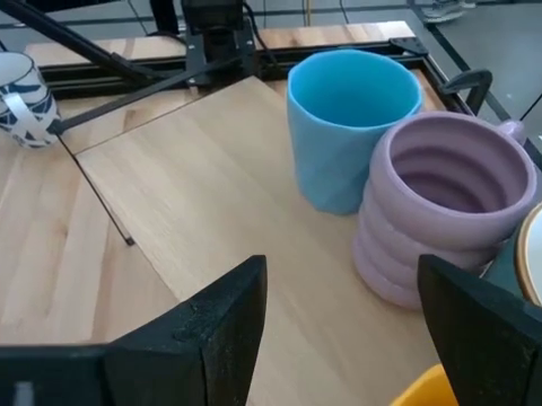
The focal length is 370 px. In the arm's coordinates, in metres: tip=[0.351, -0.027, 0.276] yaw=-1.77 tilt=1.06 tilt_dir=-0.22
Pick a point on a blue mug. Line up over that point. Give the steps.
Blue mug: pixel (353, 90)
Spot straight below the gripper: (321, 392)
Offset right in the picture ~ 0.024 m
Offset up in the picture ~ 0.198 m
Picture right, in the arm's axes = (cos(yaw), sin(yaw)) = (cos(-1.77), sin(-1.77)) = (-0.198, -0.980)
Picture up, in the arm's axes = (-sin(yaw), cos(yaw)) = (0.980, -0.198)
Move = offset right * picture right + offset up * picture up = 0.024 * (-0.198, -0.980) + 0.198 * (0.980, -0.198) = (0.189, -0.063) m
Target = tip + move = (0.351, -0.027) + (0.189, -0.063) = (0.540, -0.090) m
Length of the move = sqrt(0.189**2 + (-0.063)**2) = 0.199 m
Lined up to begin with (within 0.02 m)? 0.199 >= 0.02, so no
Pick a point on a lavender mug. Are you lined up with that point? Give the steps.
Lavender mug: pixel (448, 197)
Spot straight below the gripper: (321, 392)
Offset right in the picture ~ 0.083 m
Offset up in the picture ~ 0.104 m
Picture right, in the arm's axes = (cos(yaw), sin(yaw)) = (cos(-1.77), sin(-1.77)) = (-0.198, -0.980)
Picture up, in the arm's axes = (-sin(yaw), cos(yaw)) = (0.980, -0.198)
Move = offset right * picture right + offset up * picture up = 0.083 * (-0.198, -0.980) + 0.104 * (0.980, -0.198) = (0.085, -0.102) m
Target = tip + move = (0.351, -0.027) + (0.085, -0.102) = (0.436, -0.129) m
Length of the move = sqrt(0.085**2 + (-0.102)**2) = 0.133 m
Lined up (within 0.02 m)? 0.133 >= 0.02, so no
